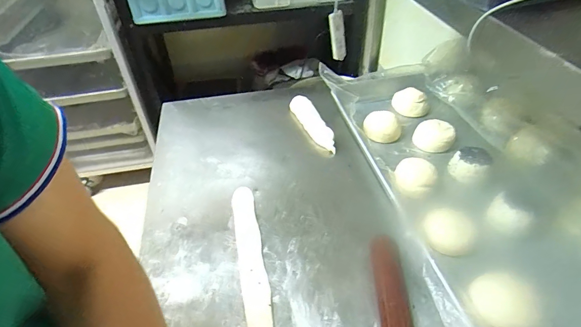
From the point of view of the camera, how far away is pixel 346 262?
51.1 cm

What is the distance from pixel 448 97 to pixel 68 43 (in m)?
1.359

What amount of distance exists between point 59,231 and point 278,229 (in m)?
0.359

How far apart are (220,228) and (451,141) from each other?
18.08 inches

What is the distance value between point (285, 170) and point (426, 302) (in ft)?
1.113

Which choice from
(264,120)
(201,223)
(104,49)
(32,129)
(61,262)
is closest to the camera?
(32,129)

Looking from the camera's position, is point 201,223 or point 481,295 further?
point 201,223

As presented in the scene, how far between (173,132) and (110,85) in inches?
33.36

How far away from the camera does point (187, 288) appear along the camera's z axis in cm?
49.7

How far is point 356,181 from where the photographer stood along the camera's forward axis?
654 millimetres

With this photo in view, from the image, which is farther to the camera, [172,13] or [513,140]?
[172,13]

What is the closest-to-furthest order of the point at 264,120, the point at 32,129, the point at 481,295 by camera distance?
1. the point at 32,129
2. the point at 481,295
3. the point at 264,120

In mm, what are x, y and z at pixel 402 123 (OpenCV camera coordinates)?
(234, -83, 739)

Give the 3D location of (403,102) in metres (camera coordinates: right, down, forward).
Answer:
(0.252, -0.137, 0.791)

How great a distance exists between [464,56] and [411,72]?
11.2 centimetres

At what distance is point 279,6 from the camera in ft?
4.826

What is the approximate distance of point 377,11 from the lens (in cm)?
72.6

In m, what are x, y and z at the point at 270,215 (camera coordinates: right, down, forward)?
(-0.034, 0.089, 0.600)

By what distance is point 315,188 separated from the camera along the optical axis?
2.140 feet

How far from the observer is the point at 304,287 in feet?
1.621

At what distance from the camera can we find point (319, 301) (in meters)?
0.479

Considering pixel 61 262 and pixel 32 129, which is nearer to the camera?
pixel 32 129

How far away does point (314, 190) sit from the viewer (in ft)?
2.129
